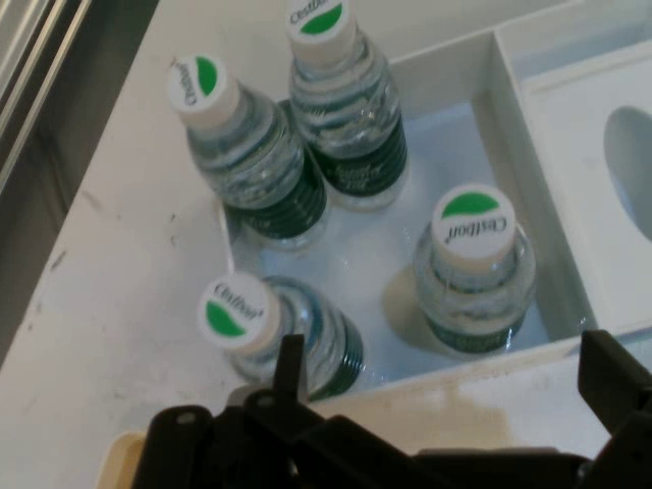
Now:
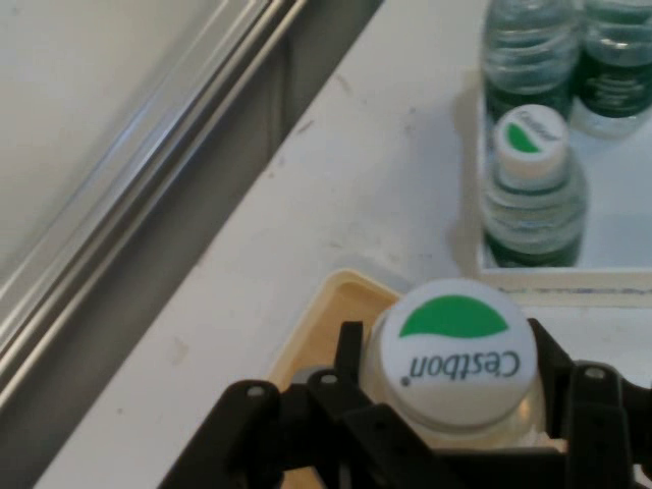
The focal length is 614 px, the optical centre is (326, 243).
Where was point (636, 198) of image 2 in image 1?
[414, 270]
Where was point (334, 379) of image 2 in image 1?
on the gripper
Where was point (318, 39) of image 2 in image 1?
[83, 124]
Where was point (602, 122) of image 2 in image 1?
[361, 200]
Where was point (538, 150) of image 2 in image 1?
[245, 331]
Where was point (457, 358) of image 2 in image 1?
out of view
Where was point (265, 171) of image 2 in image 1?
[21, 323]
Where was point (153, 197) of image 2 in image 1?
out of view
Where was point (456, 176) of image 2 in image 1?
hidden
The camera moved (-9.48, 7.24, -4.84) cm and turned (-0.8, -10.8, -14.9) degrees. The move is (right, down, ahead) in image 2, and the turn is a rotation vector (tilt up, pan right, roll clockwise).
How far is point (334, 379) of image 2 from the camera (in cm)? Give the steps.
Match in image 1: it moves with the camera, so can't triangulate
Depth ~ 13.7 cm
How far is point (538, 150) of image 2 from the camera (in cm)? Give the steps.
Match in image 1: (245, 331)
Lens distortion: small
Corrected for the turn = (245, 331) rotated by (0.8, 10.8, 14.9) degrees = (341, 313)
Parallax in x = 341 - 538 = -197 px
Pixels from centre = 341 - 326 = 15 px
Depth = (focal length * move right - pixels from centre * move ahead) / parallax = (614 * (-9.48) - 15 * (-4.84)) / (-197) = (-5820.72 - (-72.6)) / (-197) = -5748.12 / (-197) = 29.2 cm
